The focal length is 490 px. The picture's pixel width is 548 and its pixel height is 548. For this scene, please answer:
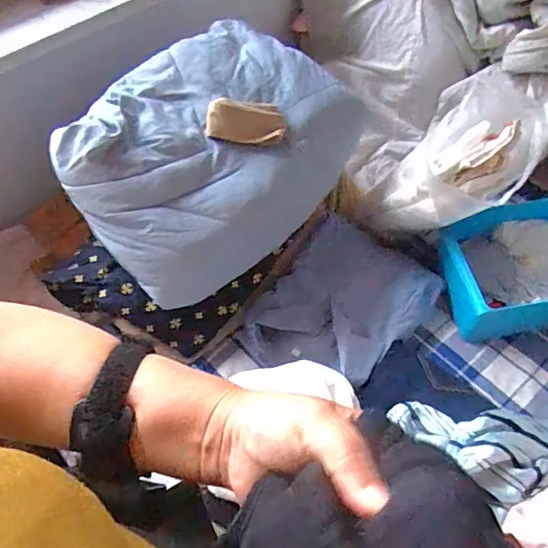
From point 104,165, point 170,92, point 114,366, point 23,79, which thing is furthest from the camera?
point 23,79

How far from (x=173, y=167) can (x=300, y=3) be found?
0.698 metres

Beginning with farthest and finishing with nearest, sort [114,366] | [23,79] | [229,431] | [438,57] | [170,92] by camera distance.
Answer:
[438,57] > [23,79] > [170,92] > [114,366] > [229,431]

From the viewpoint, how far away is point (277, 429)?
0.809 ft

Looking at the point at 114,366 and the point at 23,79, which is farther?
the point at 23,79

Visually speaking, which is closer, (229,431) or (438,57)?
(229,431)

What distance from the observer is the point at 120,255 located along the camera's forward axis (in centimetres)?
64.8

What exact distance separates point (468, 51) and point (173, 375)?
3.153 feet

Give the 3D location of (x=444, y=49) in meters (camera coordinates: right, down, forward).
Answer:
(0.341, -0.448, 0.979)

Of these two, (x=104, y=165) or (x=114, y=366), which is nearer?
(x=114, y=366)

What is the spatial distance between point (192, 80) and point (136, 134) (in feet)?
0.414

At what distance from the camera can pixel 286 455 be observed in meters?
0.240

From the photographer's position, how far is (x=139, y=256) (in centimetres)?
64.4

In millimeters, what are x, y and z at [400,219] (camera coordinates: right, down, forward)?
(197, -85, 762)

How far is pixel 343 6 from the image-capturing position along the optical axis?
1.026 m

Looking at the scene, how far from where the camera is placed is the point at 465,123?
80.4 centimetres

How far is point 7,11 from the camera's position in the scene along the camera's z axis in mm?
846

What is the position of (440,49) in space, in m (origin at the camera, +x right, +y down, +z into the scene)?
(0.334, -0.449, 0.981)

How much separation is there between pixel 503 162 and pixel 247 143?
1.219 ft

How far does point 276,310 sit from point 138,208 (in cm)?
28.4

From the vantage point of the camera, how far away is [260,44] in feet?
2.507

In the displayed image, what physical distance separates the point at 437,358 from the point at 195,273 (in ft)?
1.363

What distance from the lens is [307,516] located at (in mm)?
211
